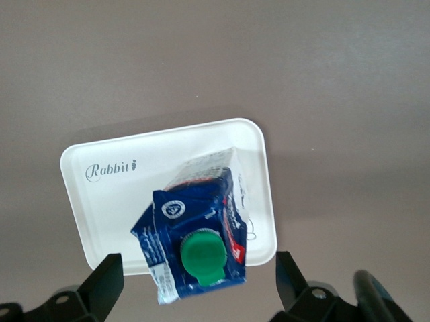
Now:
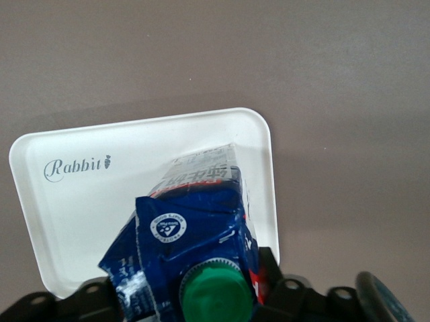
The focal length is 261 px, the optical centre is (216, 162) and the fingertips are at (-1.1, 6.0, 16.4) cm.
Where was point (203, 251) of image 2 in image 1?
[195, 224]
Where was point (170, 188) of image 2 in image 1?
[176, 184]
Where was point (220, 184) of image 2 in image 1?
[210, 181]
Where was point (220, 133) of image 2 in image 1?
[223, 139]
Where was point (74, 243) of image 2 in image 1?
[110, 231]
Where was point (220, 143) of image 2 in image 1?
[223, 148]
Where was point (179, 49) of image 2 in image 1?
[187, 72]
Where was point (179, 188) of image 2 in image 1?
[182, 184]
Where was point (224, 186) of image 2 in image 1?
[212, 182]
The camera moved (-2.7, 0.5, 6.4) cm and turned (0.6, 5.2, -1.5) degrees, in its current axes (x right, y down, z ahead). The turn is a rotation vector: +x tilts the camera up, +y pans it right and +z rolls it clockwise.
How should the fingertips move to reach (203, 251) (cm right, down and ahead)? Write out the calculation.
Match in image 1: (195, 224)
Lens distortion: small
Without the rotation = (195, 224) rotated by (-0.6, -5.2, 1.5) degrees = (169, 227)
Parallax in x = 169 - 203 = -34 px
Pixels from centre = 169 - 216 = -47 px
Depth = (focal length * move right - pixels from centre * move ahead) / parallax = (261 * (-2.7) - (-47) * 6.4) / (-34) = (-704.7 - (-300.8)) / (-34) = -403.9 / (-34) = 11.9 cm
Right of the camera = (x - centre x) * depth / focal length = (203 - 216) * 11.9 / 261 = -0.6 cm
Down from the camera = (y - centre y) * depth / focal length = (251 - 162) * 11.9 / 261 = 4.1 cm
Offset = (right, down, depth) - fingertips = (-0.6, 4.1, 11.9) - (-1.1, 6.0, 16.4) = (0.5, -1.9, -4.5) cm
If I closed now, would that point be between the fingertips? no
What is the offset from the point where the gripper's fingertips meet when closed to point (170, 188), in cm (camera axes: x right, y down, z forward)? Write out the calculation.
Match in image 1: (176, 184)
Lens distortion: small
Without the rotation = (176, 184) rotated by (-0.6, -5.2, 1.5) degrees = (151, 186)
Parallax in x = 151 - 170 = -19 px
Pixels from centre = 151 - 216 = -65 px
Depth = (focal length * move right - pixels from centre * move ahead) / parallax = (261 * (-2.7) - (-65) * 6.4) / (-19) = (-704.7 - (-416)) / (-19) = -288.7 / (-19) = 15.2 cm
Right of the camera = (x - centre x) * depth / focal length = (170 - 216) * 15.2 / 261 = -2.7 cm
Down from the camera = (y - centre y) * depth / focal length = (188 - 162) * 15.2 / 261 = 1.5 cm
Offset = (right, down, depth) - fingertips = (-2.7, 1.5, 15.2) - (-1.1, 6.0, 16.4) = (-1.6, -4.5, -1.2) cm
If I closed now, would that point be between the fingertips? no
